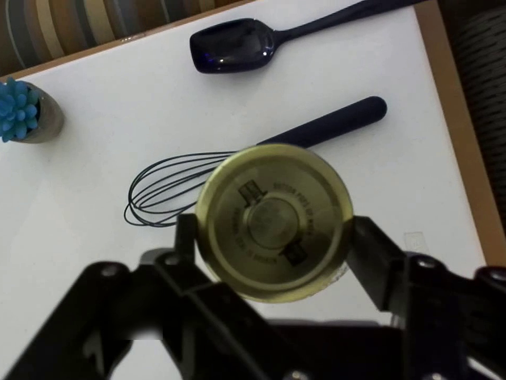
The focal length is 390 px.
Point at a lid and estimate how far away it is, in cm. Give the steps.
Location: (274, 207)
Endpoints: (274, 144), (274, 302)
Size in pixels = 302 - 144 = 158 px
Actual size ≈ 6.4 cm
Depth = focal length · actual size / size in pixels = 390 · 6.4 / 158 = 15.8 cm
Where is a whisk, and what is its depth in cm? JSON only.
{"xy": [175, 176], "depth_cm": 41.1}
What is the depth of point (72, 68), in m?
0.441
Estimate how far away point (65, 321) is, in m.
0.091
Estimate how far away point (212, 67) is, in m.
0.373
